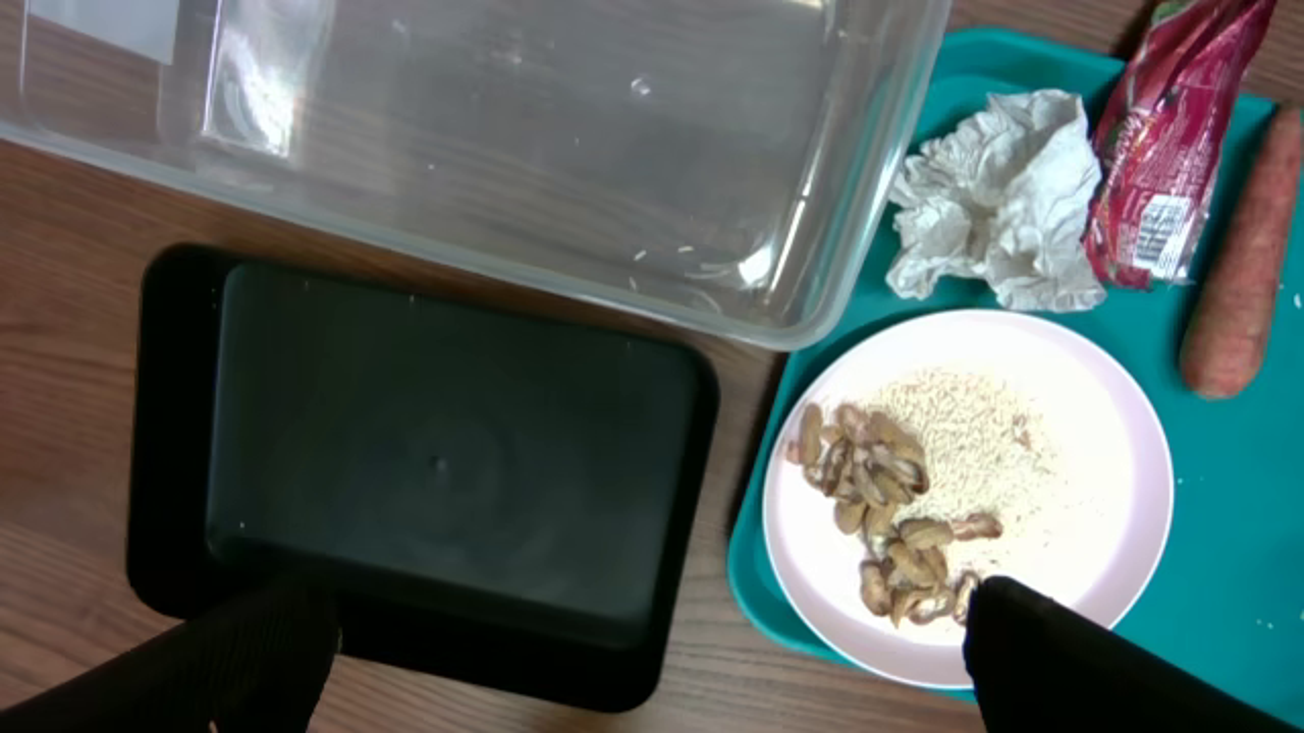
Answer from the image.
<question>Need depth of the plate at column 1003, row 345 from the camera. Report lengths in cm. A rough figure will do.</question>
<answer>30 centimetres</answer>
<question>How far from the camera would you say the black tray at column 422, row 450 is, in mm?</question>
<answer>346 millimetres</answer>
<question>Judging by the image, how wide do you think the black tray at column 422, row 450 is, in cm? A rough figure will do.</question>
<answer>18 centimetres</answer>
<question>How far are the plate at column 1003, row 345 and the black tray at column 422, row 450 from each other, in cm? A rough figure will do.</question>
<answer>29 centimetres</answer>
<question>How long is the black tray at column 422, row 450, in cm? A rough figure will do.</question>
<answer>28 centimetres</answer>
